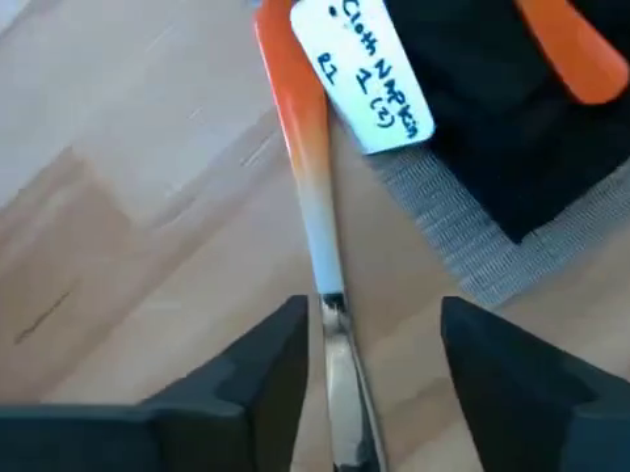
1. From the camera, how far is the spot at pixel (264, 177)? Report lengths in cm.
15.1 centimeters.
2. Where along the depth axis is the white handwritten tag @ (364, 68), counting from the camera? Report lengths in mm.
The camera is 124 millimeters from the white handwritten tag @ (364, 68).
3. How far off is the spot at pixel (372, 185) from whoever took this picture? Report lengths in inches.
5.7 inches.
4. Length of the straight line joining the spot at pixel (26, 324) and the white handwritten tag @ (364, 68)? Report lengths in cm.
Close to 16.0 centimeters.
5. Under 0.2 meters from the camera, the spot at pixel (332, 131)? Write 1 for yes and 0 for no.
1
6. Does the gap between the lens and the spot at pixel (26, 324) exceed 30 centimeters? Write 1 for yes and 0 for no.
0
